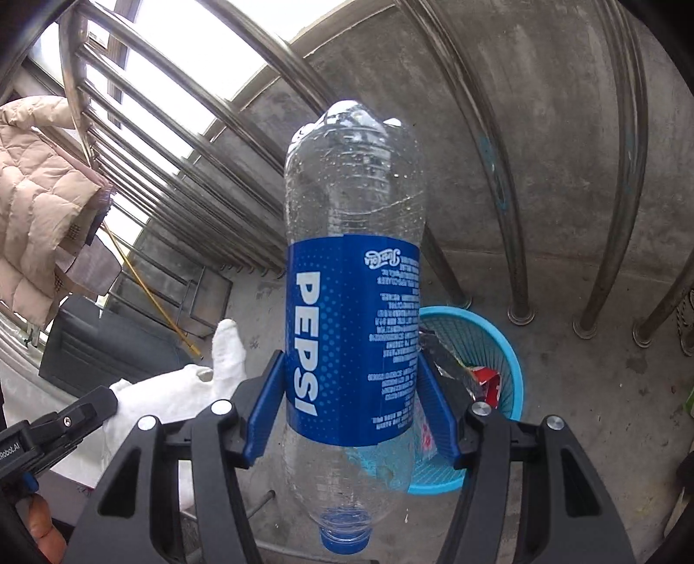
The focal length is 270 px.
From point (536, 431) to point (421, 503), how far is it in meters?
0.498

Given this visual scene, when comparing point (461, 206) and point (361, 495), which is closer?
point (361, 495)

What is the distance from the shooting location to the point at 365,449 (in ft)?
0.278

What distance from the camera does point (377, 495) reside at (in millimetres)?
86

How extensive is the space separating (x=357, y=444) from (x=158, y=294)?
67.32 inches

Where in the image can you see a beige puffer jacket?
(39, 195)

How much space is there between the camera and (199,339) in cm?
127.4

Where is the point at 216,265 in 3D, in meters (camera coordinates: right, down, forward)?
(-0.810, -0.170, 1.509)

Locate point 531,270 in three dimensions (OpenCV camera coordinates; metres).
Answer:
(0.398, -0.050, 0.478)

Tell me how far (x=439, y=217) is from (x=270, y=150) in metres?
0.370

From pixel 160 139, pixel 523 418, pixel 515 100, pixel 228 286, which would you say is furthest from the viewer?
pixel 228 286

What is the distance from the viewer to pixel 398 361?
89mm

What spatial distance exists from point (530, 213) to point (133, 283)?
5.980ft

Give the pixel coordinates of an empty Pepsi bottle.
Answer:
(354,268)

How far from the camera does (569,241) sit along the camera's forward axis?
36.6 centimetres

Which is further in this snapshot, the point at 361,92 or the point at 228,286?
the point at 228,286

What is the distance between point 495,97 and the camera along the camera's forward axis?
23.0cm

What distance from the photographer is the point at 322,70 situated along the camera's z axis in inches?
11.79

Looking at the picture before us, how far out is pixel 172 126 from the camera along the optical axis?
0.334 metres
